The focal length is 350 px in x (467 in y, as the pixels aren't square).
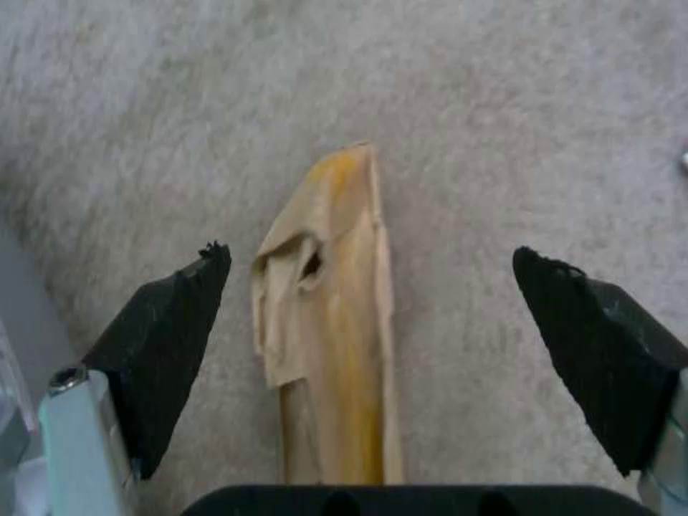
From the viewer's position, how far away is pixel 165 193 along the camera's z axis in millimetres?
211

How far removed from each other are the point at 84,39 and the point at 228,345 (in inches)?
7.21

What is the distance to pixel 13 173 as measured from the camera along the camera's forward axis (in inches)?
8.38

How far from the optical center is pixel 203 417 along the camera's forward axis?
0.621 ft

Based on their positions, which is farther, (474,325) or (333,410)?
(474,325)

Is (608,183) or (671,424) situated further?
(608,183)

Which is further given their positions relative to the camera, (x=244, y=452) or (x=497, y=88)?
(x=497, y=88)

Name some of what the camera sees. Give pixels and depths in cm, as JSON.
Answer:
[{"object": "paper", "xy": [337, 300], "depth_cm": 15.9}]

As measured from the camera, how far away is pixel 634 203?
0.215m

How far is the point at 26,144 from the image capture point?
216 mm

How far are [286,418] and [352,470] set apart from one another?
43 millimetres

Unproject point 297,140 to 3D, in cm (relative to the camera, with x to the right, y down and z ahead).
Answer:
(-3.0, -5.5, 21.8)

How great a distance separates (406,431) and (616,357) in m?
0.127

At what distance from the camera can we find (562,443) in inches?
7.49

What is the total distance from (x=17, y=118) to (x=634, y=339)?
12.39 inches

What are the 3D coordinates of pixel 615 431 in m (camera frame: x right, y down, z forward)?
(0.062, 0.030, 0.079)

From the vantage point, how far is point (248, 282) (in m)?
0.202

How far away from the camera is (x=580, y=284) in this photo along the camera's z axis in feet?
0.298
